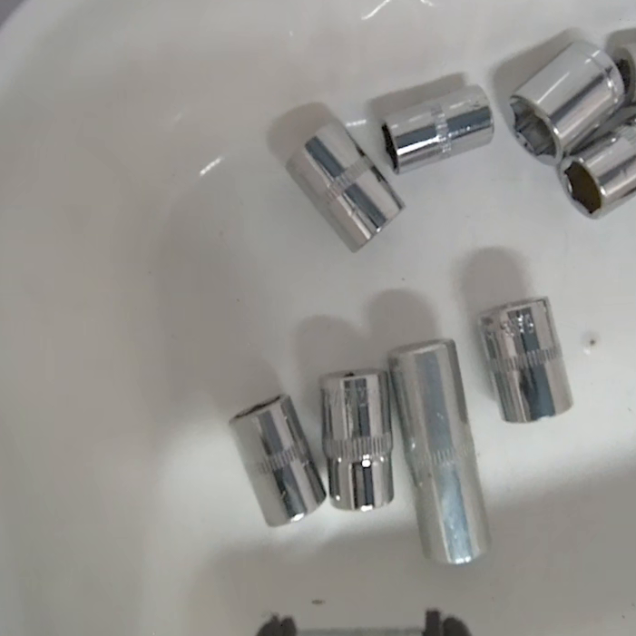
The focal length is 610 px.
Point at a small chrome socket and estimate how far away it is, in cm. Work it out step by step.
Position in the image: (437, 128)
Opposite edges: (385, 147), (491, 110)
Size in pixels = sqrt((491 - 385)^2 + (147 - 110)^2) = 112 px
True size ≈ 2.6 cm
Distance from the camera = focal length * true size / size in pixels = 610 * 2.6 / 112 = 14.2 cm
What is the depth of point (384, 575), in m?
0.152
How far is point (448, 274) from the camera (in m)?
0.153
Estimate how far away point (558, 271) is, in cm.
15.6
